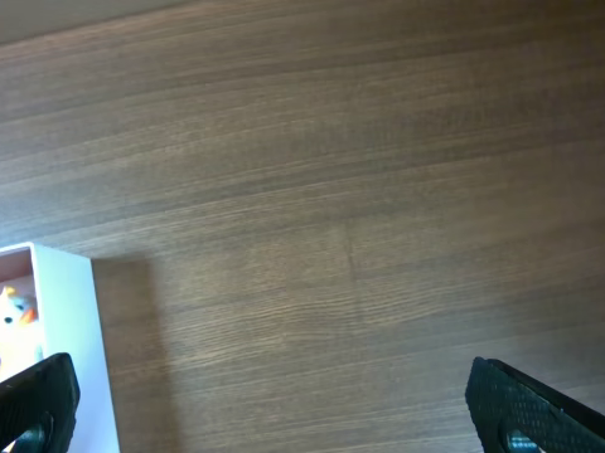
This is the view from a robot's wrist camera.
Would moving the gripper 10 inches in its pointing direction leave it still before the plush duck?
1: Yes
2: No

2: No

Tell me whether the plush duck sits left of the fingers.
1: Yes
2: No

1: Yes

